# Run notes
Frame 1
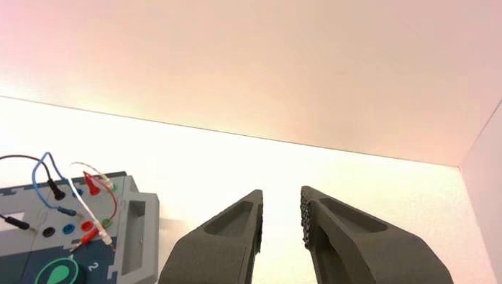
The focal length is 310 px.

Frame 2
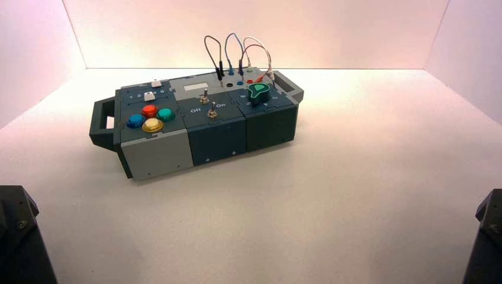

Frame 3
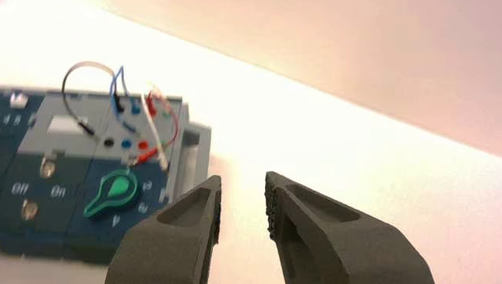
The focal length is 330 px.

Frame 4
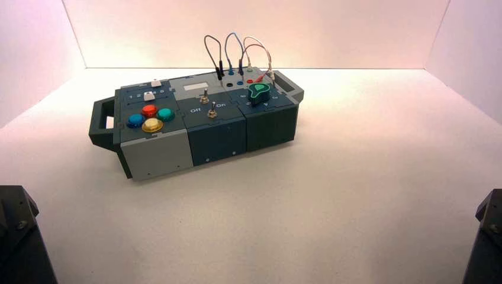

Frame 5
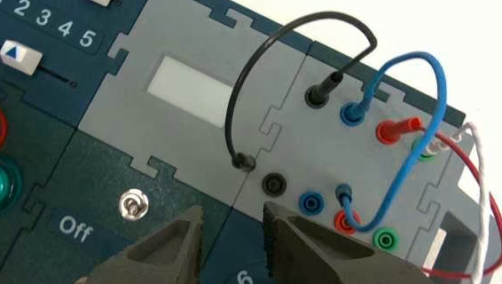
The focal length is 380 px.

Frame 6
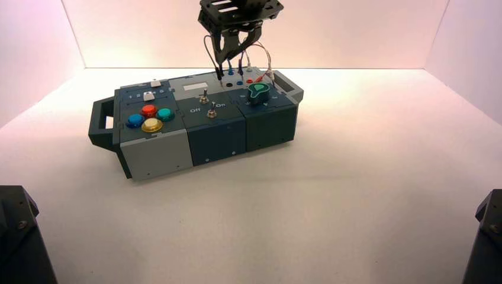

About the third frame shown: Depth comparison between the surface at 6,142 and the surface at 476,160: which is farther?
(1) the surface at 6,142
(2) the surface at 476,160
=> (2)
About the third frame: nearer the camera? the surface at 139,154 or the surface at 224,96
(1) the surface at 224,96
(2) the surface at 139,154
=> (2)
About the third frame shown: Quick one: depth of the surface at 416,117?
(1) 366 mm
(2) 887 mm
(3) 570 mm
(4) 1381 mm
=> (3)
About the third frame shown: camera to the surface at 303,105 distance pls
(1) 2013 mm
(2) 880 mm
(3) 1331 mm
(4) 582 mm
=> (4)
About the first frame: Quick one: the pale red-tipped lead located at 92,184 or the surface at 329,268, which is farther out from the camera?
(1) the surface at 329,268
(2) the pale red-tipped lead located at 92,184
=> (2)
